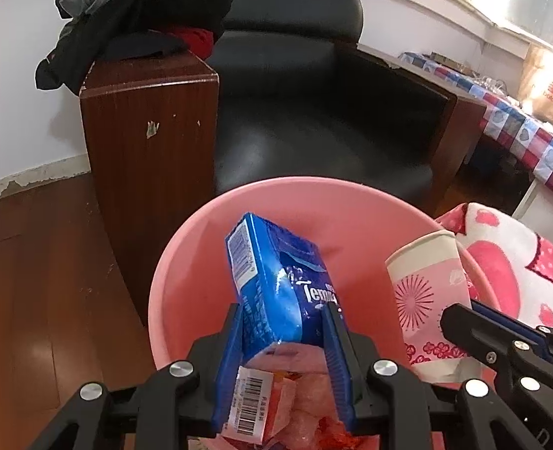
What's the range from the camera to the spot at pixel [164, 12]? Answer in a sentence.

The range from the camera to the spot at pixel [164, 12] is 45.0 centimeters.

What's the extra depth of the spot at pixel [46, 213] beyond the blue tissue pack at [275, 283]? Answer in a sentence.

The depth of the spot at pixel [46, 213] exceeds that of the blue tissue pack at [275, 283] by 74.5 centimeters.

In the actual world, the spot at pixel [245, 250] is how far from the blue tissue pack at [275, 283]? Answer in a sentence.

The vector from the spot at pixel [245, 250] to the blue tissue pack at [275, 283] has a length of 2.4 centimeters.

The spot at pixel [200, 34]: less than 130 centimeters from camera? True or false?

True

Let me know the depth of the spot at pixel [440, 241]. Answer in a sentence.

The camera is separated from the spot at pixel [440, 241] by 15.2 centimeters.

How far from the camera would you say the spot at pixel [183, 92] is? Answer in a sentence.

Relative to the camera, the spot at pixel [183, 92] sits at a depth of 34.5 centimeters.

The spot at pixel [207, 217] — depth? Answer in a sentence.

In this image, the depth of the spot at pixel [207, 217] is roughly 19.7 centimeters.

